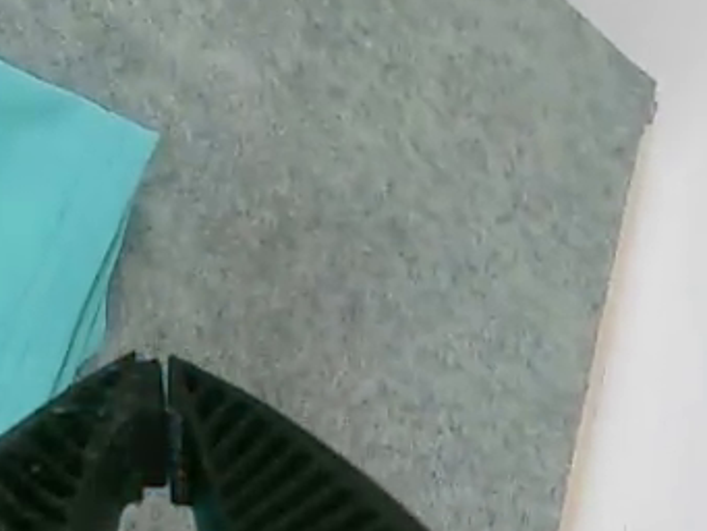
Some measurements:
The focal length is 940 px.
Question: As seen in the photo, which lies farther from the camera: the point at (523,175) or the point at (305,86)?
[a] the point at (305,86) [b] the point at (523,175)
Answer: b

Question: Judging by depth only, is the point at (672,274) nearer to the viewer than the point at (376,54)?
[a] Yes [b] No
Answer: b

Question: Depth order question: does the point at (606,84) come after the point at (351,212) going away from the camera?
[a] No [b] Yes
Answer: b

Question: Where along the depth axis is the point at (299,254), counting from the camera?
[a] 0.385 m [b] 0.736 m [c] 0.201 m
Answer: a

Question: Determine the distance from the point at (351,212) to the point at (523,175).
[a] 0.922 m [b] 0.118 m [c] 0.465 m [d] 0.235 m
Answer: b

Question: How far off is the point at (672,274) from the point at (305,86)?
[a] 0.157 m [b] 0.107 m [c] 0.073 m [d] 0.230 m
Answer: d

